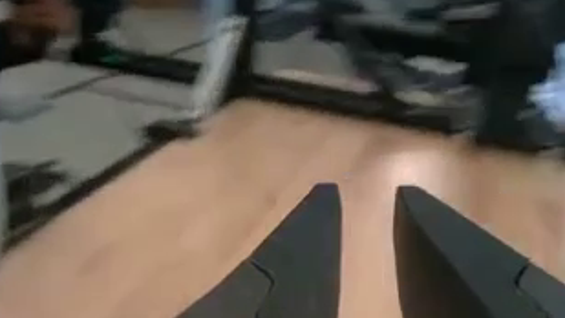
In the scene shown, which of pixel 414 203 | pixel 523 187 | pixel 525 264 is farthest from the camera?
pixel 523 187

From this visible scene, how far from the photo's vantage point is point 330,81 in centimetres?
87.2

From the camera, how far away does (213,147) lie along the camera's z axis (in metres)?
0.657

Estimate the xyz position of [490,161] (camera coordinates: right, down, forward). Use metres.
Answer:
(0.247, 0.003, 0.683)

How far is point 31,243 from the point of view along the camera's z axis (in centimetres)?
45.7

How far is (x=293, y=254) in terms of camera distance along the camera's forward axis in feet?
0.249

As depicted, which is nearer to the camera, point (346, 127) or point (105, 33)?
point (346, 127)

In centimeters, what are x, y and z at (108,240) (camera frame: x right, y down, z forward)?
(-13.3, 6.3, 46.9)

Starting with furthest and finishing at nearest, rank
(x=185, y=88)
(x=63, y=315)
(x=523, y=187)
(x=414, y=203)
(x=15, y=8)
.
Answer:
(x=185, y=88)
(x=15, y=8)
(x=523, y=187)
(x=63, y=315)
(x=414, y=203)

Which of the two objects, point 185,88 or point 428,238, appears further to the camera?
point 185,88

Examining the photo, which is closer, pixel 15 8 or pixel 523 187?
pixel 523 187

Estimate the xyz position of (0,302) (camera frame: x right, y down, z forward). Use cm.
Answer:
(-18.0, 9.2, 39.3)

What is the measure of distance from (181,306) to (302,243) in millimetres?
341

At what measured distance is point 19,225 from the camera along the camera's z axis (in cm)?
45.3

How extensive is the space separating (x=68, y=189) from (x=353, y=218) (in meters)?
0.257

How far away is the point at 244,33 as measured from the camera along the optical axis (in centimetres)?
79.3

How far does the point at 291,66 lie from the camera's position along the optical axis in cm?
92.0

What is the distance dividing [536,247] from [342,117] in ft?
1.112

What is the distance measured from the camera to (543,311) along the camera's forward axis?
6.1 centimetres

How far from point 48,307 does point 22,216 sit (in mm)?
92

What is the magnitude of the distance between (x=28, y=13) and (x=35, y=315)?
1.542 ft

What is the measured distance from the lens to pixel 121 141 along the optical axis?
0.652m

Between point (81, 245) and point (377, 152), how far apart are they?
1.145ft
